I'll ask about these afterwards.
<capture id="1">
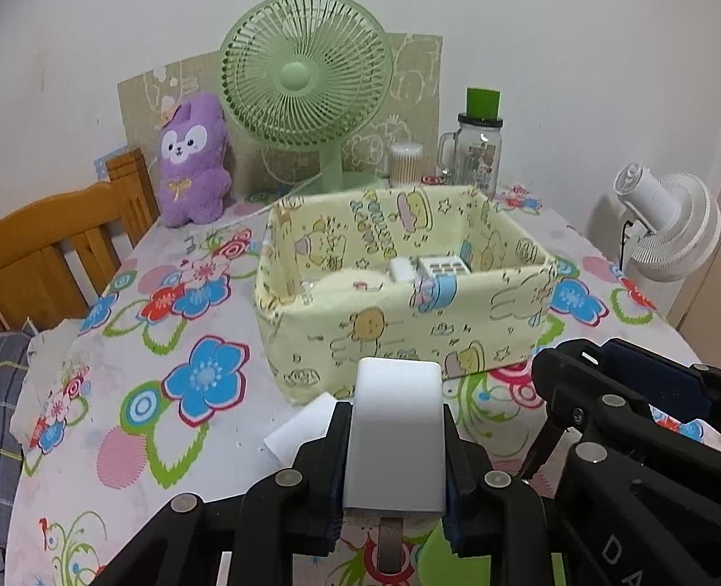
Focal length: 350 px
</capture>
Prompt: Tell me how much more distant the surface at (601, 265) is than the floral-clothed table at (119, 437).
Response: 16.1 centimetres

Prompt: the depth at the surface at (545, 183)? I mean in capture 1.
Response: 68.1 centimetres

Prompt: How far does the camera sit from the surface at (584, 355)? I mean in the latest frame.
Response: 11.7 centimetres

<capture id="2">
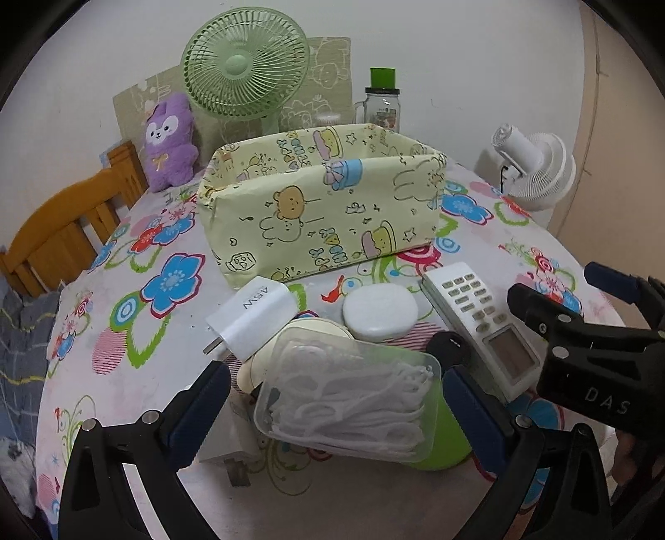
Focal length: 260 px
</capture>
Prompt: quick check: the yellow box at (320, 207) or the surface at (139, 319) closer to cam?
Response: the yellow box at (320, 207)

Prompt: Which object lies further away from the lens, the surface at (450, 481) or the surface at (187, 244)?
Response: the surface at (187, 244)

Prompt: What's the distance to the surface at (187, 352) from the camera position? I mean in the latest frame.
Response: 17.8 centimetres

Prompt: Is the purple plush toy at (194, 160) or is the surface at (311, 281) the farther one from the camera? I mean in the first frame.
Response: the purple plush toy at (194, 160)

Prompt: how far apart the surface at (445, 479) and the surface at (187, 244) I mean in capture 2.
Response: 34.7 centimetres

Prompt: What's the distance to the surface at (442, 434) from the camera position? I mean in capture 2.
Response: 12.3 centimetres

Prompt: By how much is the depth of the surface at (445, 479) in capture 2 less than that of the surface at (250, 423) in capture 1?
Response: 12.6 centimetres

